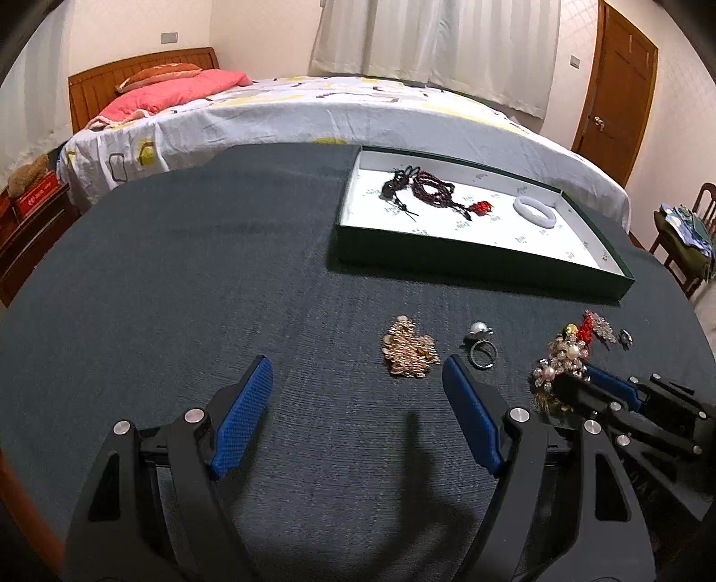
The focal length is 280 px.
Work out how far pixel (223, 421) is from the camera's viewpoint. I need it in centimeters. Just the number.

7.2

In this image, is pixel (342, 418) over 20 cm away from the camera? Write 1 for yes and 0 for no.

0

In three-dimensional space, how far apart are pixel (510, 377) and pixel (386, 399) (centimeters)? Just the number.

8.3

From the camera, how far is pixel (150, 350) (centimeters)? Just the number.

14.3

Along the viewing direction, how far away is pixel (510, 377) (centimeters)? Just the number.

15.2

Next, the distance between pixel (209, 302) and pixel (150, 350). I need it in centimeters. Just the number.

5.7

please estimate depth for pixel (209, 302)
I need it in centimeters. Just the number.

17.6

